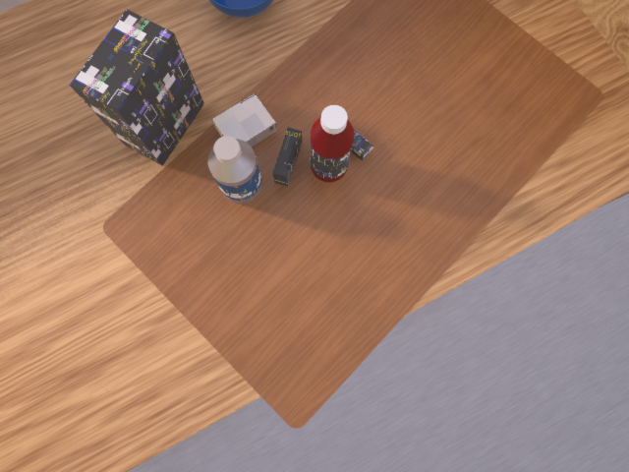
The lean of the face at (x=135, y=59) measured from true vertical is 90°.
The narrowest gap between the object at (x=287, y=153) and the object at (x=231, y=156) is 1.7 centimeters.
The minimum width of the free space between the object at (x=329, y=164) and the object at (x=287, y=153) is 1.9 centimeters.
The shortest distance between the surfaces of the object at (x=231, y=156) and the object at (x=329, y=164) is 7.1 centimeters.
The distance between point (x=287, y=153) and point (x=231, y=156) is 11.0 centimeters.
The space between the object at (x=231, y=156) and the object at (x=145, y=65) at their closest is 8.2 centimeters.
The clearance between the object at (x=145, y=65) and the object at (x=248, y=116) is 3.4 centimeters.
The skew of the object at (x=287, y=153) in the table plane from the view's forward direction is 14°.
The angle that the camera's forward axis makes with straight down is 13°.
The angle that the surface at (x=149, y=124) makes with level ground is 90°.
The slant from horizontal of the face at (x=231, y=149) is 1°.
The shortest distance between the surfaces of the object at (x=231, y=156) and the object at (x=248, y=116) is 1.2 centimeters.
